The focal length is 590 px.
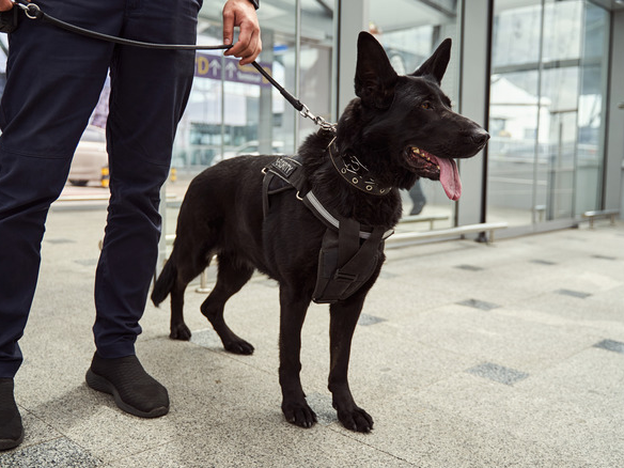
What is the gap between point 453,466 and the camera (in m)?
1.33

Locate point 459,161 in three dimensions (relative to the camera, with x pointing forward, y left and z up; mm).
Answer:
(5004, -1231, 602)

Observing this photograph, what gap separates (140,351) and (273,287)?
1.20m

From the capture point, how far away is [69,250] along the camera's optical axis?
401cm

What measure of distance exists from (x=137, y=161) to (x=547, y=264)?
356cm

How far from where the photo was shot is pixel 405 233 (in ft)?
14.7

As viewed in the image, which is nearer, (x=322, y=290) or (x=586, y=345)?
(x=322, y=290)

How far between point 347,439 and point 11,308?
0.83 metres

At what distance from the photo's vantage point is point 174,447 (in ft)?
4.32

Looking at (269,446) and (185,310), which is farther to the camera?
(185,310)

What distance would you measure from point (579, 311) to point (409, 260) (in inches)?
55.3

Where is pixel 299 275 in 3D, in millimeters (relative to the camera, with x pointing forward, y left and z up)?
(1473, 31, -102)

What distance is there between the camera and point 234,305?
2.73 meters

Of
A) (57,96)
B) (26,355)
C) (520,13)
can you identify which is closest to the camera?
(57,96)

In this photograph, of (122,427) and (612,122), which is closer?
(122,427)

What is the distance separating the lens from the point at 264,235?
5.18 feet

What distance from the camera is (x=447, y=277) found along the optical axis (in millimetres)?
3656

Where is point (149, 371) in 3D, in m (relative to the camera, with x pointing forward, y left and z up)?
(1.80, 0.50, -0.42)

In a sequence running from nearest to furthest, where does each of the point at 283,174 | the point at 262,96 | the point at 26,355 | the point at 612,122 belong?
the point at 283,174 → the point at 26,355 → the point at 262,96 → the point at 612,122

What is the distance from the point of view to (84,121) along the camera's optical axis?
4.34 ft

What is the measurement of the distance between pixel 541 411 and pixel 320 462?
0.73m

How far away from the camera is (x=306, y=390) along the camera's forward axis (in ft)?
5.73

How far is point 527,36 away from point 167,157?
4.99m
